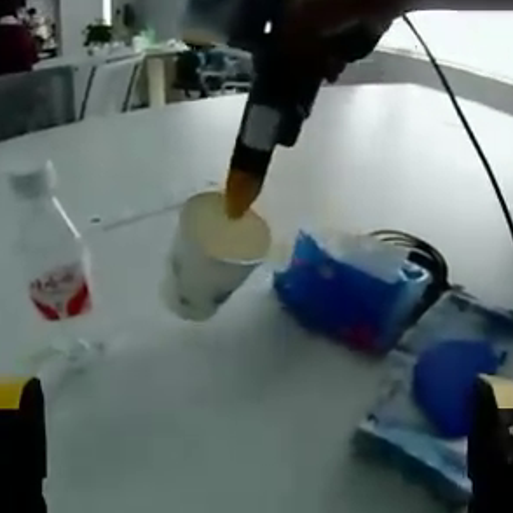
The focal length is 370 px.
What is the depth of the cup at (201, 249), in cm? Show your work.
Physical span: about 6.0 cm
Edges: (176, 226), (240, 286)
Span in pixels = sqrt((240 - 176)^2 + (286 - 226)^2) = 88 px
Depth = focal length * physical span / span in pixels = 370 * 6.0 / 88 = 25.2 cm
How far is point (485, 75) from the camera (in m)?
2.116
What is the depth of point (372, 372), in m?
0.293
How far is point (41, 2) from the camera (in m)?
4.161
